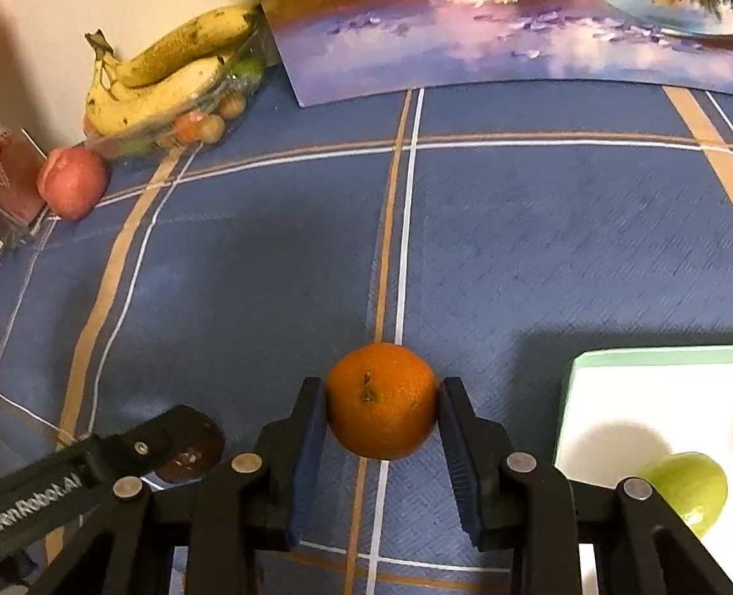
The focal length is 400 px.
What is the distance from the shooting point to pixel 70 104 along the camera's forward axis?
0.38 metres

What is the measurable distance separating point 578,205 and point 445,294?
86mm

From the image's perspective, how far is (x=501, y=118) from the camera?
225 mm

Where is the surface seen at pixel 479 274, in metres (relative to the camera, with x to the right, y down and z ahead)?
(0.053, -0.010, 0.181)

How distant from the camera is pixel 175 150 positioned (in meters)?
0.33

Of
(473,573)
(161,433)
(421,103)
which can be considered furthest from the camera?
(421,103)

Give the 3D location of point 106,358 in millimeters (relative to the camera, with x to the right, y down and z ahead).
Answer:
(-182, 43, 232)

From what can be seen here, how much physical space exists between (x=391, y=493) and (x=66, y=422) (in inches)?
9.46

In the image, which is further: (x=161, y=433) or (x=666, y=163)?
(x=666, y=163)

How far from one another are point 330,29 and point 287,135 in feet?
0.29

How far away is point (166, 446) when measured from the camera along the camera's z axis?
0.480 ft

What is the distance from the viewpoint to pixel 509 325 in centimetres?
16.6

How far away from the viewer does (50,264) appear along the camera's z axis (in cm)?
32.5

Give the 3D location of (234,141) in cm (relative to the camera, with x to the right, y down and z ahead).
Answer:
(-11.0, -12.8, 29.9)

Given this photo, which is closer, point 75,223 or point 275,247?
point 275,247

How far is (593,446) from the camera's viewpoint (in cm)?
13.2

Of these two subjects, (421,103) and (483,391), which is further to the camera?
(421,103)

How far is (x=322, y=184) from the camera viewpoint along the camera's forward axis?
0.786 feet

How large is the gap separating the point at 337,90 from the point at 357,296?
17.9cm

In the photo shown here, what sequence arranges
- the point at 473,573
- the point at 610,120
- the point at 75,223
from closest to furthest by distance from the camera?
the point at 473,573
the point at 610,120
the point at 75,223

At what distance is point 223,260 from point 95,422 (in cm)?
14.4

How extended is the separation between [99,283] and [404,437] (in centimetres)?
28.3

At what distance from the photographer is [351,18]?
0.23 meters
